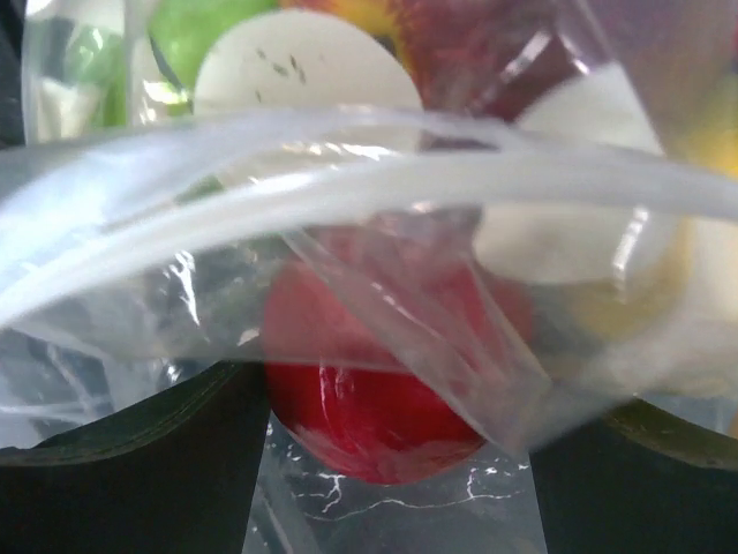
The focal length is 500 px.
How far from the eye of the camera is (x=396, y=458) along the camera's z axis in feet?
0.398

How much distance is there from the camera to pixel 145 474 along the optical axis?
7.5cm

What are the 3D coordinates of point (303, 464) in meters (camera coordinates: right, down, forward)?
(-0.031, 0.090, 0.241)

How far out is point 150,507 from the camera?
7.7 cm

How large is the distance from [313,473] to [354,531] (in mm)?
36

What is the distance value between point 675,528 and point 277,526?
244mm

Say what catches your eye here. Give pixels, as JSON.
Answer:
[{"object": "zip band", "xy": [409, 184]}]

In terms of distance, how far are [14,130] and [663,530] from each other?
0.939 feet

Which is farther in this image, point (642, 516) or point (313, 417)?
point (313, 417)

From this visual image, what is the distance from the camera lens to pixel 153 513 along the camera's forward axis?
78 mm

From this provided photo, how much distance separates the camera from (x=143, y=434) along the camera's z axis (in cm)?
8.0

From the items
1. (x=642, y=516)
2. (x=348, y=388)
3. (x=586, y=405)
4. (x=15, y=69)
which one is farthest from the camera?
(x=15, y=69)

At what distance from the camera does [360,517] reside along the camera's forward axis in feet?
0.782

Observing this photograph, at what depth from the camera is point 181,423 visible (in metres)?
0.087

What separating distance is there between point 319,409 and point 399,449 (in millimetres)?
21

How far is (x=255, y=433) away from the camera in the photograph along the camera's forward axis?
0.424 feet

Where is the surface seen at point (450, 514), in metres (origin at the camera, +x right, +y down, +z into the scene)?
(0.036, 0.105, 0.219)

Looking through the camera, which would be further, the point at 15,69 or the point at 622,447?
the point at 15,69
